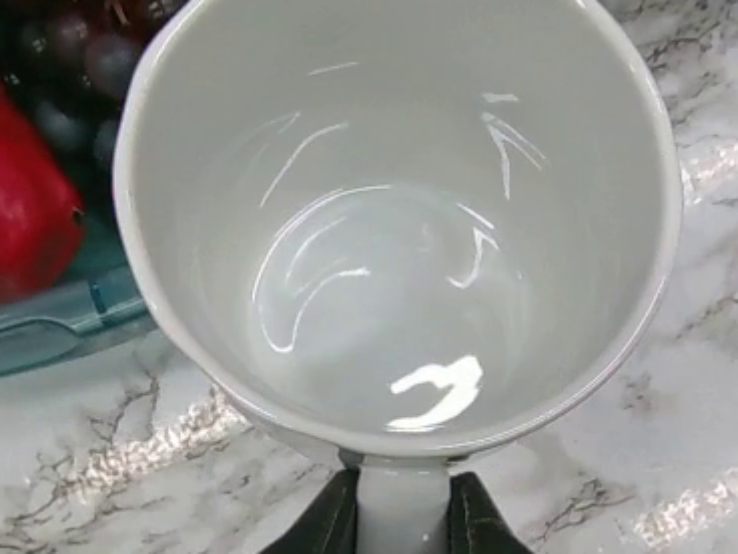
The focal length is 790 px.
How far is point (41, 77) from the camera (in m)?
0.26
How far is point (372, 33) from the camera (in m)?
0.14
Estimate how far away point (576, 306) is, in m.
0.15
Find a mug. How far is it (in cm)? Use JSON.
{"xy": [400, 177], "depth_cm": 16.1}
